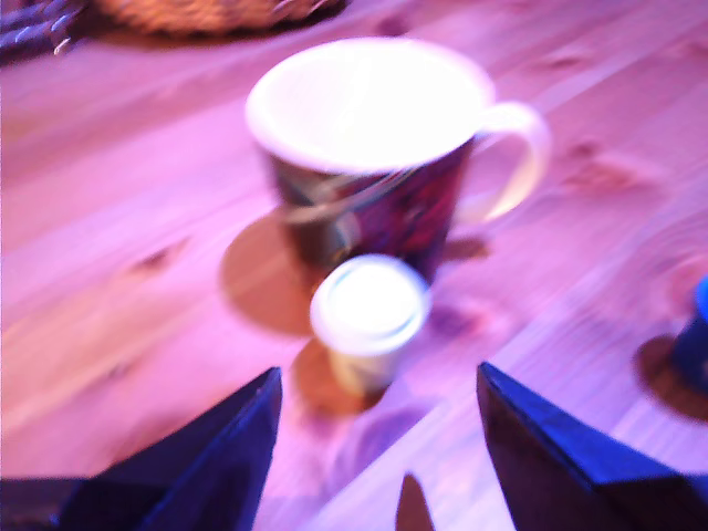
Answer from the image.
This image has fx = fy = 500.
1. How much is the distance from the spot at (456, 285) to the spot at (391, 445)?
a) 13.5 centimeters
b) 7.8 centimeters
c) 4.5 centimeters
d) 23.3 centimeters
b
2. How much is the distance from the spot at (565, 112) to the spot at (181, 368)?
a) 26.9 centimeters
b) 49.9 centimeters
a
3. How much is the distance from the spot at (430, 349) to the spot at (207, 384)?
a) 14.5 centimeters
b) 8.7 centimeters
b
